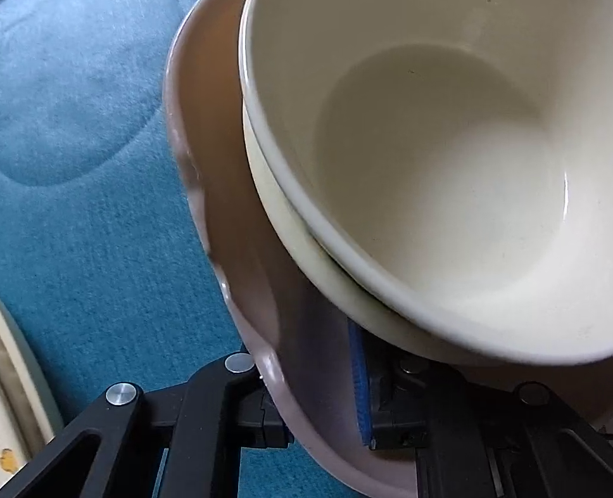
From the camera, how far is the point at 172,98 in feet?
0.233

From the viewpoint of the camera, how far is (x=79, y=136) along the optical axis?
0.153 meters

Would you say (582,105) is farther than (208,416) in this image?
Yes

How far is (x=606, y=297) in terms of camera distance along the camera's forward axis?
68 mm

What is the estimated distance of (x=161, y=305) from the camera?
0.144 m

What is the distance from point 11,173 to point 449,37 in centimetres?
19.9

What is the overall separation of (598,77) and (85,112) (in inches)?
8.09

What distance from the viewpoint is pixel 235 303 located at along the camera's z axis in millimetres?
74

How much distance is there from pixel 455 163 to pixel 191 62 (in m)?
0.074

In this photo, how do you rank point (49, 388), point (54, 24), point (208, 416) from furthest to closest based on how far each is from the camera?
point (54, 24) > point (49, 388) > point (208, 416)

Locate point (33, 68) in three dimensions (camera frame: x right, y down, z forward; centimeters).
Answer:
(-15.2, -9.0, 15.7)

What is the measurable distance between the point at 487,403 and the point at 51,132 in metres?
0.199

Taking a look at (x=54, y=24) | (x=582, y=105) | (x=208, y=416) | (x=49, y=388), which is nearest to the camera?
(x=208, y=416)

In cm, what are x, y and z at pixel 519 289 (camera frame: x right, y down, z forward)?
(5.6, 1.3, 9.3)

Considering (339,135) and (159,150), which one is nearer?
(339,135)

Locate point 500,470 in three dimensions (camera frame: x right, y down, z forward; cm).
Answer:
(3.7, 4.6, 6.2)

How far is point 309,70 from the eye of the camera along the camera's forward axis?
8.8 cm

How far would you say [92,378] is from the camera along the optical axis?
139mm

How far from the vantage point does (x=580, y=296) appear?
7.6 cm

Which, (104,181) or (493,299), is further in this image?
(104,181)

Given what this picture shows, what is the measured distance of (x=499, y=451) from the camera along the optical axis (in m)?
0.065

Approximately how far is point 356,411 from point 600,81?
0.367 feet

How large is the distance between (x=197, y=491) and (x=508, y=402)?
61 mm
